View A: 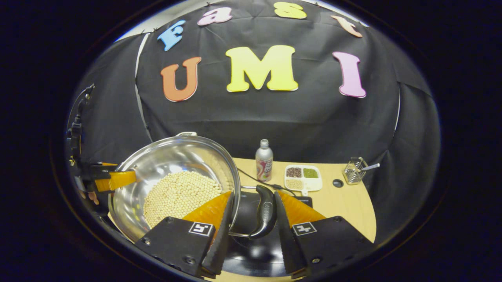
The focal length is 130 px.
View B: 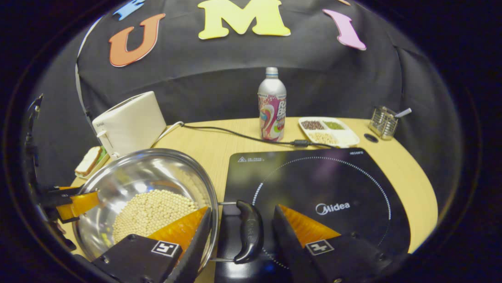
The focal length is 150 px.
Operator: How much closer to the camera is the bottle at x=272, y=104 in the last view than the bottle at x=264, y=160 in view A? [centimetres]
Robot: 13
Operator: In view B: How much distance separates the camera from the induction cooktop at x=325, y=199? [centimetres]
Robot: 16
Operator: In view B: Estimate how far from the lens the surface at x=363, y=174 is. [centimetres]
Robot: 18
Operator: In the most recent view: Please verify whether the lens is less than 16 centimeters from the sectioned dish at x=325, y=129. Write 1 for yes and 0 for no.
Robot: 0
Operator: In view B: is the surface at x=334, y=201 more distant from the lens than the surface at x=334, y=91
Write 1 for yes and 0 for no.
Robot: 0
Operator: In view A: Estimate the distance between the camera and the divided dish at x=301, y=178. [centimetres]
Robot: 48
